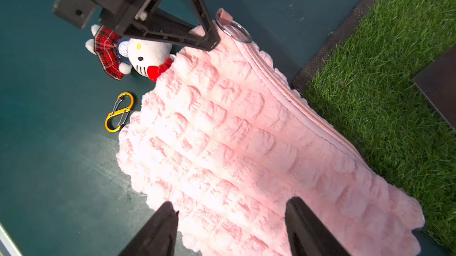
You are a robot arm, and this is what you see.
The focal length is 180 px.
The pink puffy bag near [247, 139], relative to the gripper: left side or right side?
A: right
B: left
A
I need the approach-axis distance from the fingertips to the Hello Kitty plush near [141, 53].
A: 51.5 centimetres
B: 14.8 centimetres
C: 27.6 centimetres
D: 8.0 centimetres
B
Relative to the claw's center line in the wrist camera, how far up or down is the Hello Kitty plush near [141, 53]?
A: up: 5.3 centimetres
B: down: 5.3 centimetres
A
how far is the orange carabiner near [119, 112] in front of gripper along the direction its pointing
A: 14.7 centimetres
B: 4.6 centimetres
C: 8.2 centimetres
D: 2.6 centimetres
A
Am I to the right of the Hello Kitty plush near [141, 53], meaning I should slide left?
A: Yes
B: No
A
